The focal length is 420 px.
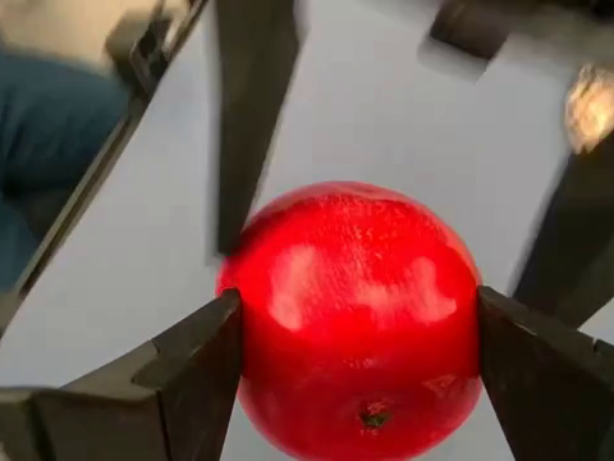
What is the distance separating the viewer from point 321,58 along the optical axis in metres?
0.389

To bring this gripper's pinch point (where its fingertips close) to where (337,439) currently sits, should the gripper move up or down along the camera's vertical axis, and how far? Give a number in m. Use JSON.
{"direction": "down", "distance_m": 0.034}

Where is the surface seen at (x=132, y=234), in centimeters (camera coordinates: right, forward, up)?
(-12.4, 29.4, -0.3)

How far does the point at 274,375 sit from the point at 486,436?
6.81 inches

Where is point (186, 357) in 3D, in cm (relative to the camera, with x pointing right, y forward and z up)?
(-2.0, 6.8, -2.1)

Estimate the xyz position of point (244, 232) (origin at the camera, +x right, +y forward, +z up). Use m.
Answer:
(-0.017, 0.114, -0.001)

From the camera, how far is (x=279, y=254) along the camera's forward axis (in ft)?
0.354

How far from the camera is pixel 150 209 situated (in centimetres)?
30.6

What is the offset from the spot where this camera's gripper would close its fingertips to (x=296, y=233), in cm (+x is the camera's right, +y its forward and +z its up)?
(-1.5, 0.2, 1.8)

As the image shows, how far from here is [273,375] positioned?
0.332ft

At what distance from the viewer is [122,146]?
1.112ft

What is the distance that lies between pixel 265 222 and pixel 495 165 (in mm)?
260

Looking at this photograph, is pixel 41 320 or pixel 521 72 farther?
pixel 521 72

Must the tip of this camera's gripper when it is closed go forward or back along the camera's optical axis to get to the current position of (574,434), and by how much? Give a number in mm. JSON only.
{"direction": "back", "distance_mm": 44}

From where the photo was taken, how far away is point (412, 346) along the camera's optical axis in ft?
0.313

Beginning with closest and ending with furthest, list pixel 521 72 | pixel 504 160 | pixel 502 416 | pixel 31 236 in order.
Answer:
pixel 502 416, pixel 504 160, pixel 521 72, pixel 31 236

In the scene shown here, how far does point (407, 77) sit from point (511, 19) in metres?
0.294

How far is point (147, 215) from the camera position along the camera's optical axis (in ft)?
0.994

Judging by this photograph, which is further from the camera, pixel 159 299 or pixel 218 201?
pixel 159 299

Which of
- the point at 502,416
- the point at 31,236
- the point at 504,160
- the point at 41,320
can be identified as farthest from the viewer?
the point at 31,236

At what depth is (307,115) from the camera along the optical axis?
1.153 feet

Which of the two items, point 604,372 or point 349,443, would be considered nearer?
point 604,372

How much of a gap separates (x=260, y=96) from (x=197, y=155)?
243 mm

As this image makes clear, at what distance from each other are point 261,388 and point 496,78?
36.5cm

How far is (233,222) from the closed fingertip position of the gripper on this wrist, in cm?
3.8

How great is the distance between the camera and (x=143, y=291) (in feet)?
0.888

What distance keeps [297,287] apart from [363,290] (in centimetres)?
1.6
